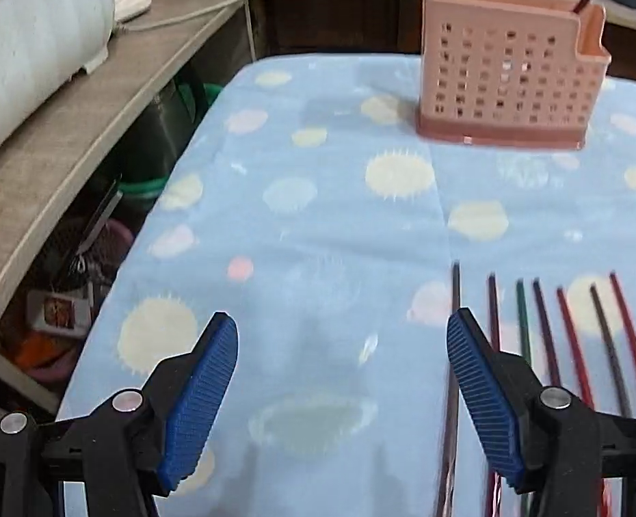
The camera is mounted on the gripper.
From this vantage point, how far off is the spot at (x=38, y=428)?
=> 6.9 centimeters
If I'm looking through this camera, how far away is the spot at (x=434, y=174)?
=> 36.3 centimeters
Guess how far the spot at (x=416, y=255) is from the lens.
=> 30.9 centimeters
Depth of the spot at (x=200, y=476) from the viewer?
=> 22.2 centimeters
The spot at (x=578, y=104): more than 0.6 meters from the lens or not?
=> No
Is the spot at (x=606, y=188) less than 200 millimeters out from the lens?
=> No
